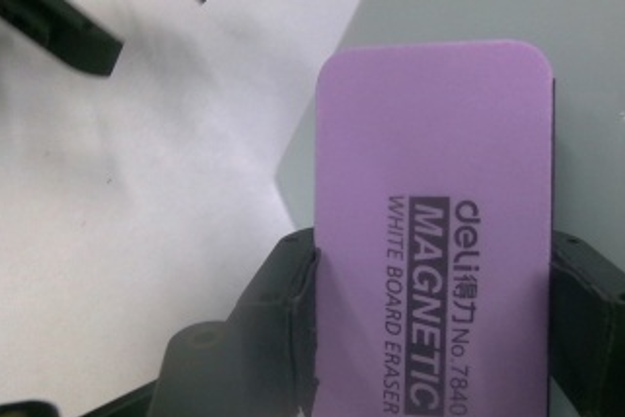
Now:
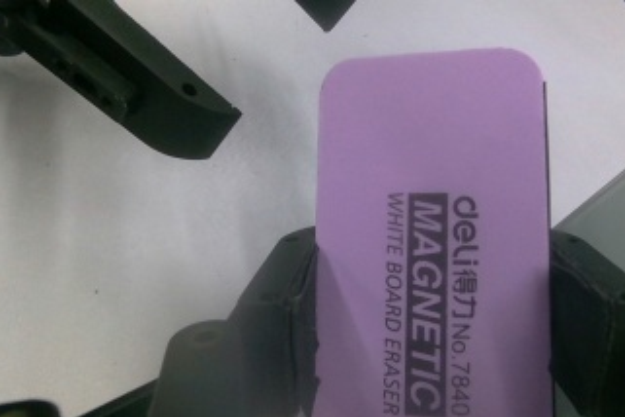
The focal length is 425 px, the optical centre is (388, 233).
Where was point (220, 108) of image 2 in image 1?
moved
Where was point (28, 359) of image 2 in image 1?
[3, 190]
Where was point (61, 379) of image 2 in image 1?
[28, 199]
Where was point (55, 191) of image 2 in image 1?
[5, 101]
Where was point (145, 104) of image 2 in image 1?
moved
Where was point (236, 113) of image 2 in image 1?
moved
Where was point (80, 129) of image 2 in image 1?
[19, 63]
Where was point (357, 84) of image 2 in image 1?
moved
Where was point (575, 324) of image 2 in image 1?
on the gripper
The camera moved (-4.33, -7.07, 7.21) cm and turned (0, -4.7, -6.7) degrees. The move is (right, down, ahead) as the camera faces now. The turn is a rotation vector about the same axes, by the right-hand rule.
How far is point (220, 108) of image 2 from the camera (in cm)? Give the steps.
Match in image 1: it moved, so can't triangulate
Depth ~ 9.4 cm
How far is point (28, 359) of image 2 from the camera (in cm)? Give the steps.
Match in image 1: (3, 190)
Lens distortion: small
Corrected for the turn = (3, 190) rotated by (0, 4.7, 6.7) degrees = (69, 153)
Shift in y = 153 - 359 = -206 px
Pixels from centre = 153 - 233 = -80 px
Depth = (focal length * move down - pixels from centre * move ahead) / shift = (425 * (-7.07) - (-80) * 7.21) / (-206) = (-3004.75 - (-576.8)) / (-206) = -2427.95 / (-206) = 11.8 cm
